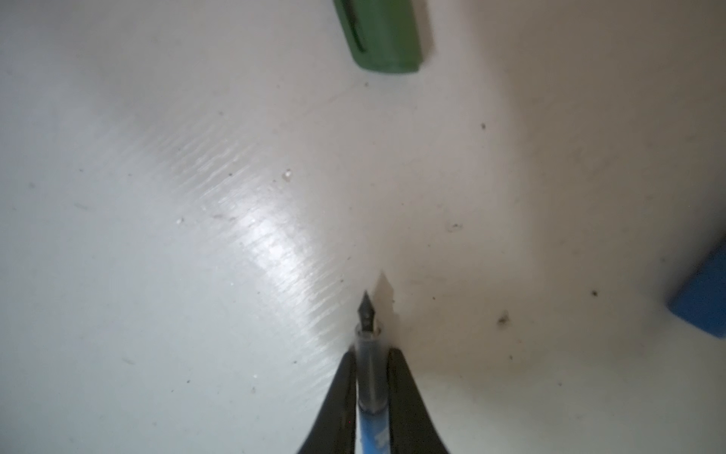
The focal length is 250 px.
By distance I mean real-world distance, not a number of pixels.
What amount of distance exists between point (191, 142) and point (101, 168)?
0.029m

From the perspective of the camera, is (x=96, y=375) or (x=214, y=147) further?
(x=96, y=375)

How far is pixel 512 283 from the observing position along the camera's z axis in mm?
86

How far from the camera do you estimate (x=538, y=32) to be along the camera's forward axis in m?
0.065

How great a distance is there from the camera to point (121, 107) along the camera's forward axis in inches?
2.75

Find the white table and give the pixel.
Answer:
(197,235)

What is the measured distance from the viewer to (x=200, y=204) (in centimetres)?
7.8

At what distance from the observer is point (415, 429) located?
61 millimetres

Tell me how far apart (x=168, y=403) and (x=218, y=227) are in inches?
3.07

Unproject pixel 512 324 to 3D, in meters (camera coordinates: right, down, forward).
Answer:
(0.050, 0.035, 0.091)

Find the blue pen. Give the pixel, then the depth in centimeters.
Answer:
(369, 377), 9.2 centimeters

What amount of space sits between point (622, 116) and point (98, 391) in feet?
0.665

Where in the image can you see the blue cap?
(703, 299)

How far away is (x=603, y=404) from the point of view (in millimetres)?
101

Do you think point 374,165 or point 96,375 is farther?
point 96,375

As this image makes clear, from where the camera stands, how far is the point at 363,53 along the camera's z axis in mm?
61

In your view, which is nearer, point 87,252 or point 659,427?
point 87,252

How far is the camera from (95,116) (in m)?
0.071

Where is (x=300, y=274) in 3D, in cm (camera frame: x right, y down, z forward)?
(-2.4, 1.7, 8.5)

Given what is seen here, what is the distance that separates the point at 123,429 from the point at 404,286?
13.3 centimetres
